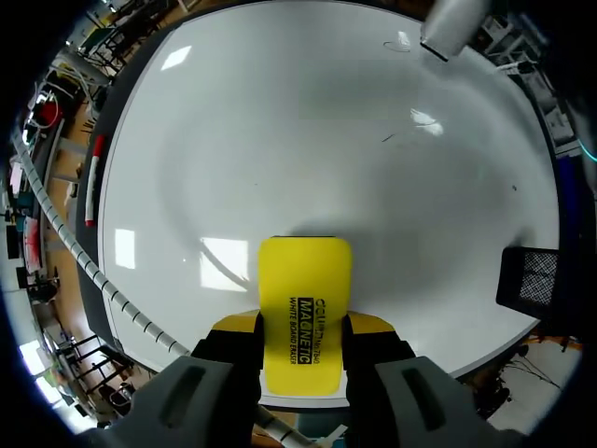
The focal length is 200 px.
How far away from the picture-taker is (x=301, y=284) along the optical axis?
0.09 metres

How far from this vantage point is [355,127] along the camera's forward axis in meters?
0.15

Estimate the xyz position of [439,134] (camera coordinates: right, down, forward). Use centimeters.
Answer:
(14.0, -9.6, 14.9)

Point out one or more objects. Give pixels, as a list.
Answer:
- black mesh holder [532,281]

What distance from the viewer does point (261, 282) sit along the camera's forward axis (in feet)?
0.31

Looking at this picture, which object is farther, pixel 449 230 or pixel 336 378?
pixel 449 230

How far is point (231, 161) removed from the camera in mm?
151

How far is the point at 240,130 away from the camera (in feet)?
0.50

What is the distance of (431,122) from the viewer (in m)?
0.15

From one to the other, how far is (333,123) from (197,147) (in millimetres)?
125

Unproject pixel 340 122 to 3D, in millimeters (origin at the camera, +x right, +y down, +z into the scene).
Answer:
(31, -91, 150)

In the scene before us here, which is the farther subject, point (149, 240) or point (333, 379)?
point (149, 240)

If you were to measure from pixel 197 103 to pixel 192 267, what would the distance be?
0.17m

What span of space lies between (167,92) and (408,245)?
31.4 cm

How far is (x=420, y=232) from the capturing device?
14.7cm

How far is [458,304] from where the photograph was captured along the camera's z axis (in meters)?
0.14

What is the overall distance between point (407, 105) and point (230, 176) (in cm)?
18.4
